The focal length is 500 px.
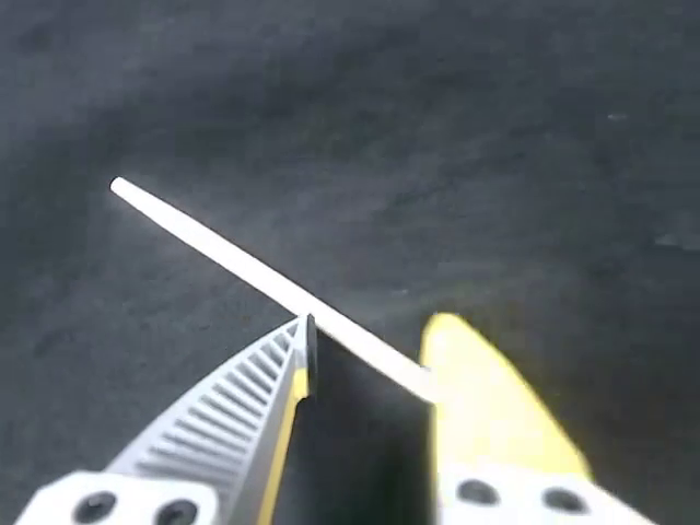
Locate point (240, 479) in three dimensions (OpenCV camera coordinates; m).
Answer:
(-0.016, 0.036, 0.080)

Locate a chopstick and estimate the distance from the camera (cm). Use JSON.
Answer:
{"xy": [208, 246], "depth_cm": 14.3}

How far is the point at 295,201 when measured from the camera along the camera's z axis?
140 millimetres

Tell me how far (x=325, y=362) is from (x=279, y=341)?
0.87 inches

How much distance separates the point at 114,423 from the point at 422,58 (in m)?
0.133

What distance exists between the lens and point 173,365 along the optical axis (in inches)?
5.60

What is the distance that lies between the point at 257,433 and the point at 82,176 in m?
0.103

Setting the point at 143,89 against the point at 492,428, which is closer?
the point at 492,428

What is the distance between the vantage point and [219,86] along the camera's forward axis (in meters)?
0.143

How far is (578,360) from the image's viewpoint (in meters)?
0.123

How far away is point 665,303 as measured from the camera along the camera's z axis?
0.393ft

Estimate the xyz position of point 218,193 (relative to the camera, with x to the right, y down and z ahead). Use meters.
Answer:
(-0.035, -0.018, 0.144)

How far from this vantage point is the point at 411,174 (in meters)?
0.133

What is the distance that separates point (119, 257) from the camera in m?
0.147

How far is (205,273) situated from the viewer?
0.143 metres

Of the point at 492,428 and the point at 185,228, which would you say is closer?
the point at 492,428
